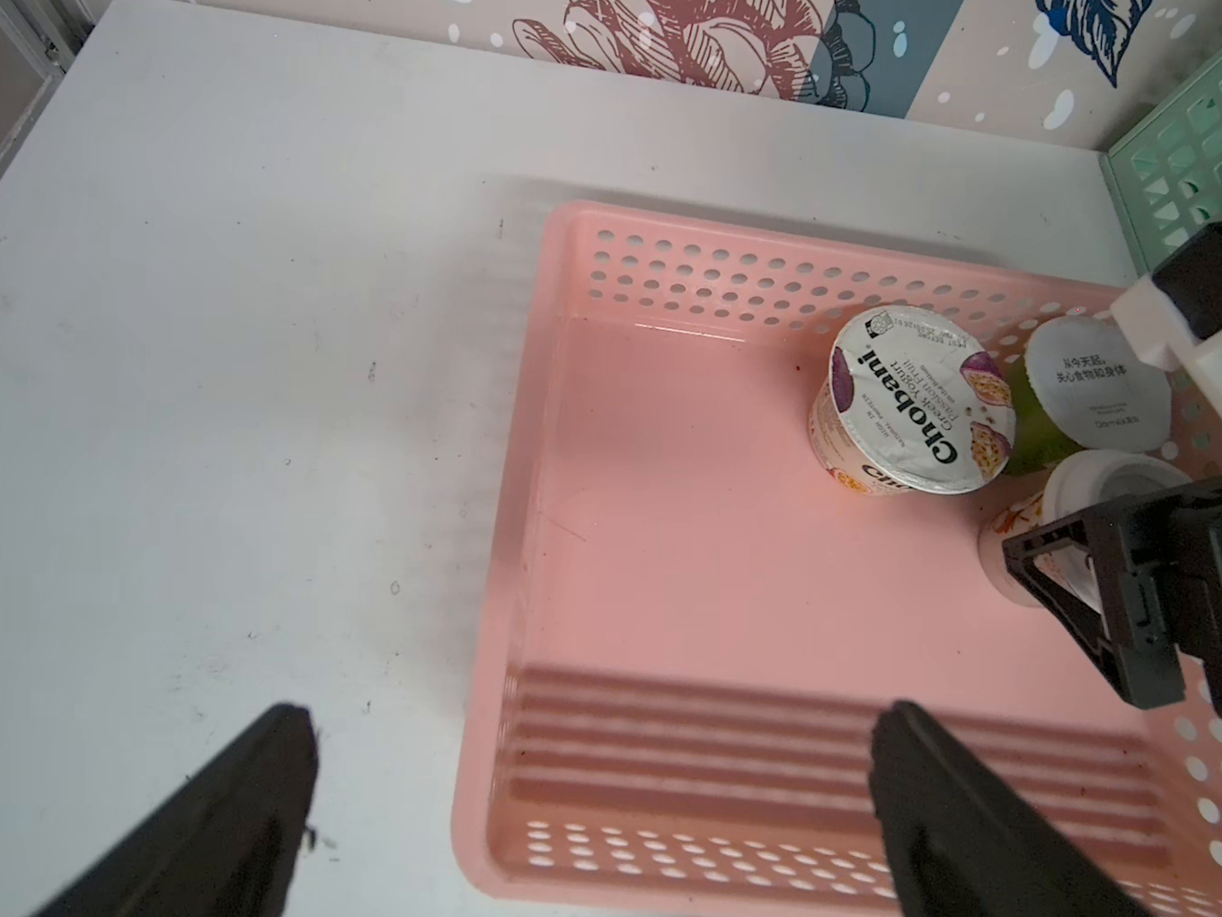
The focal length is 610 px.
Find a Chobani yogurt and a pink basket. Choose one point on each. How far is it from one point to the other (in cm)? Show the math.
Chobani yogurt: pixel (914, 404), depth: about 29.6 cm
Pink basket: pixel (722, 606), depth: about 30.1 cm
Gap in the image plane: about 13.2 cm
Depth gap = 30.1 - 29.6 = 0.5 cm
Total distance = sqrt(gap in the image plane^2 + depth gap^2) = sqrt(13.2^2 + 0.5^2) = 13.2 cm
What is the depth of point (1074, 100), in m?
0.461
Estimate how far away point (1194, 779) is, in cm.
27.5
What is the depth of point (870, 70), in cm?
45.0
